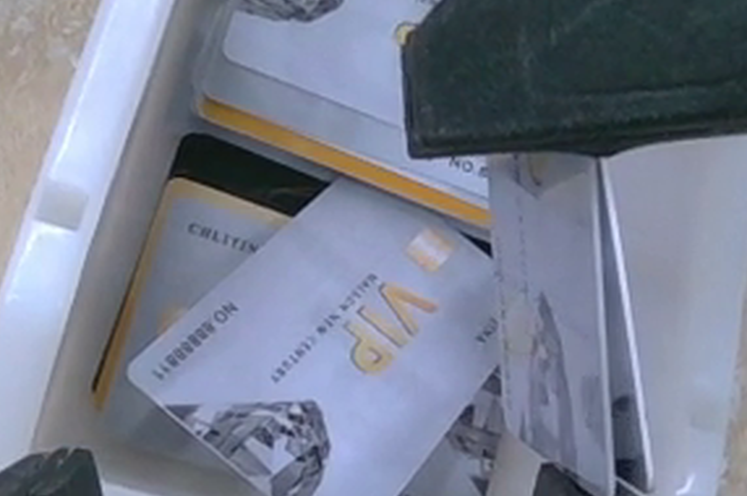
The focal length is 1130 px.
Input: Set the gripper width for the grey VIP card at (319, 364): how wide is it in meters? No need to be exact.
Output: 0.05
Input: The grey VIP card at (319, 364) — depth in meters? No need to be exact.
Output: 0.22
